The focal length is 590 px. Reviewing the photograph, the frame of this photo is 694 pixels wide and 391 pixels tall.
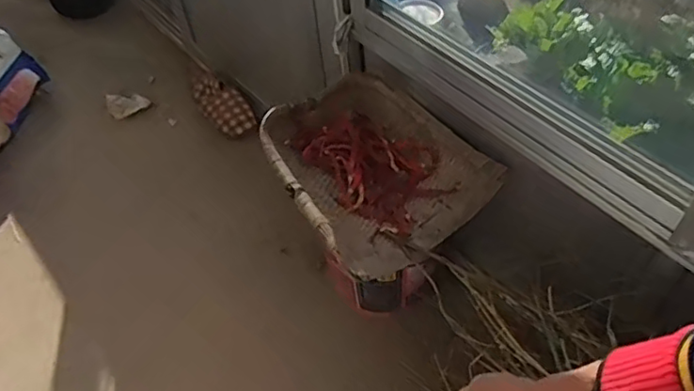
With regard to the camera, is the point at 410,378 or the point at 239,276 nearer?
the point at 410,378

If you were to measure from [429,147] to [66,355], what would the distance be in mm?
1033

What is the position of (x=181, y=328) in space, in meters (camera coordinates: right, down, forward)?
(-0.414, 0.333, 1.527)

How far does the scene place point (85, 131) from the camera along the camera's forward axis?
2.224 meters

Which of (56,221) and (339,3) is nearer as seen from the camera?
(339,3)

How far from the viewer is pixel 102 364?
4.923ft

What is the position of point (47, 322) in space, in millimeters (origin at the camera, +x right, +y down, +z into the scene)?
(-771, 327, 1589)

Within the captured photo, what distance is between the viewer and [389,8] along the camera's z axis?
126.1 cm

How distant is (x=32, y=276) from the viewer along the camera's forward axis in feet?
5.573

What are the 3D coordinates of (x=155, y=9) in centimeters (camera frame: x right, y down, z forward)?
(-85.3, -83.2, 266.5)

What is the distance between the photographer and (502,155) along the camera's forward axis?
1.168 meters

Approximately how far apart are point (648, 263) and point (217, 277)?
106.0cm

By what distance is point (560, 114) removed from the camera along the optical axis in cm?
100.2

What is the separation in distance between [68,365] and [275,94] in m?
1.042

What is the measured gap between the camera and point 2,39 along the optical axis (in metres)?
2.153

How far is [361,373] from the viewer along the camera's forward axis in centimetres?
140.0

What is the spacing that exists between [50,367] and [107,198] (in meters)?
0.560

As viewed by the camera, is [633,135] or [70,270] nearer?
[70,270]

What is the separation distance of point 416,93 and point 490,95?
27.6cm

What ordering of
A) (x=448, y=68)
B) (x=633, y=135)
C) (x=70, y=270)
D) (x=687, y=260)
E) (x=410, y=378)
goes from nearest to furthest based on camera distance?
(x=687, y=260), (x=448, y=68), (x=410, y=378), (x=70, y=270), (x=633, y=135)

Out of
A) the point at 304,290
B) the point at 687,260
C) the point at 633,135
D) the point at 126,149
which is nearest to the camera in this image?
the point at 687,260

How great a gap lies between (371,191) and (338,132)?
15.2cm

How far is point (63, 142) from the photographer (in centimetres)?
222.1
